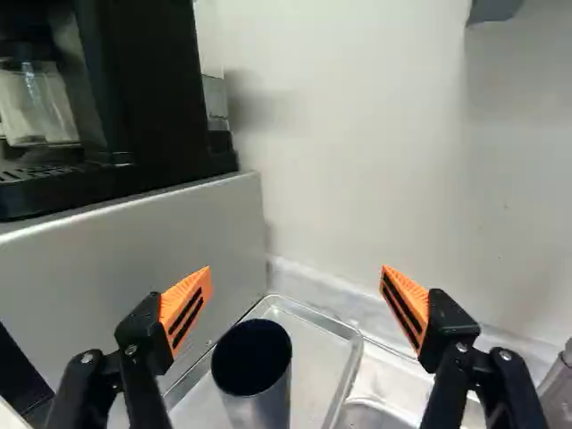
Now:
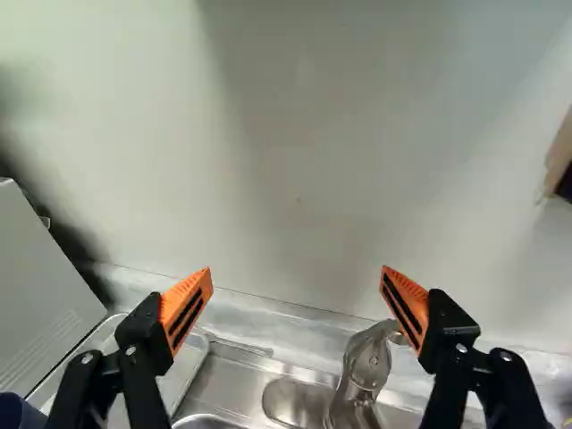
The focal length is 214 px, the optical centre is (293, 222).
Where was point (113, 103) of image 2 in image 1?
[351, 124]
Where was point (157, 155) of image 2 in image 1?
[370, 163]
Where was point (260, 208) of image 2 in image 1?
[457, 211]
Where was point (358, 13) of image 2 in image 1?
out of view
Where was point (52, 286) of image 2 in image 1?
[252, 257]
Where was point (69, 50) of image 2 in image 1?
[330, 87]
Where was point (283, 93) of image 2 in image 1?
[519, 117]
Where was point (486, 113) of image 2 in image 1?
out of view
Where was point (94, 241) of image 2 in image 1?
[266, 232]
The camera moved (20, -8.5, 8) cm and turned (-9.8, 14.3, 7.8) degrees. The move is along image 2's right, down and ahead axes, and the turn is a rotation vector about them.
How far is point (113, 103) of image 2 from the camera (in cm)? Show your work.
Same point in image 1: (351, 124)
Lens distortion: small
Corrected for the turn = (351, 124) rotated by (9.8, -14.3, -7.8) degrees = (282, 75)
Shift in x = 282 - 113 = 169 px
Pixels from centre = 282 - 293 = -11 px
Depth = (focal length · move right - pixels from centre · move ahead) / shift = (214 · 20 - (-11) · 8) / 169 = (4280 - (-88)) / 169 = 4368 / 169 = 25.8 cm
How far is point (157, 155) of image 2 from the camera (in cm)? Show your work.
Same point in image 1: (370, 163)
Lens distortion: small
Corrected for the turn = (370, 163) rotated by (9.8, -14.3, -7.8) degrees = (306, 119)
Shift in x = 306 - 157 = 149 px
Pixels from centre = 306 - 293 = 13 px
Depth = (focal length · move right - pixels from centre · move ahead) / shift = (214 · 20 - 13 · 8) / 149 = (4280 - 104) / 149 = 4176 / 149 = 28.0 cm
